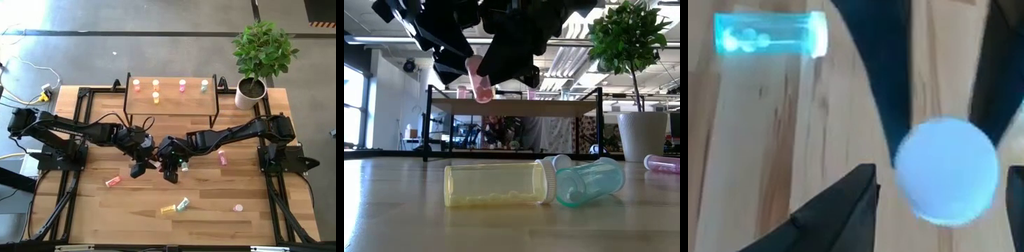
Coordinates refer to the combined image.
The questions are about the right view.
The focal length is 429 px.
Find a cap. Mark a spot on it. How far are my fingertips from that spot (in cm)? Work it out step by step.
Where the fingertips would meet: at (950, 186), depth ≈ 11.0 cm
Cap: at (945, 172), depth ≈ 10.1 cm
Ahead = object depth − fingertip depth = 10.1 − 11.0 = -0.9 cm
Right of the fingertips ≈ -0.2 cm
Down from the fingertips ≈ -0.5 cm
Straight-line distance = √(ahead² + right² + down²) = √((-0.9)² + (-0.2)² + (-0.5)²) = 1.0 cm
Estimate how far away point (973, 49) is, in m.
0.326
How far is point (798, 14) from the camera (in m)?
0.265
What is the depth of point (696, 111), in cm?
23.4
